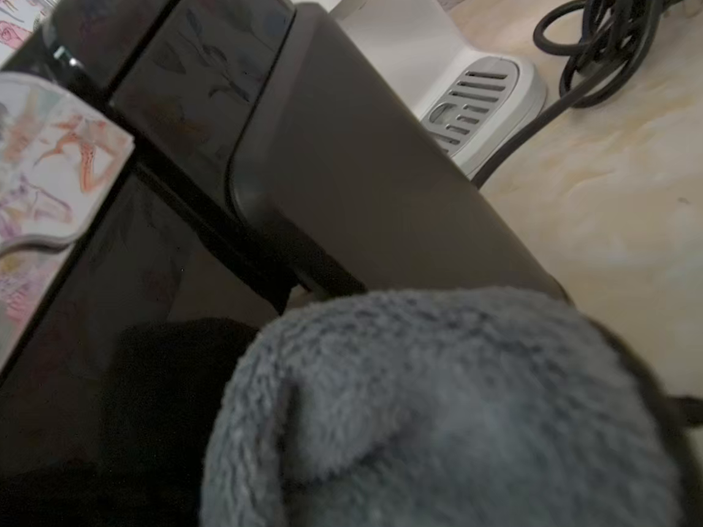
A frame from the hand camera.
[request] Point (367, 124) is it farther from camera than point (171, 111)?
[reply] Yes
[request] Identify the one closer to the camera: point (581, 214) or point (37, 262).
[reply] Point (37, 262)
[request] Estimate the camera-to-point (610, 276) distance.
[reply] Around 0.235 metres
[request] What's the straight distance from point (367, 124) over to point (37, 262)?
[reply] Around 0.112 metres
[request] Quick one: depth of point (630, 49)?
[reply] Around 0.276 metres
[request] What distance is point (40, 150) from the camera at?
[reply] Around 0.067 metres
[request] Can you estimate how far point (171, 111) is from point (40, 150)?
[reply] Around 0.031 metres
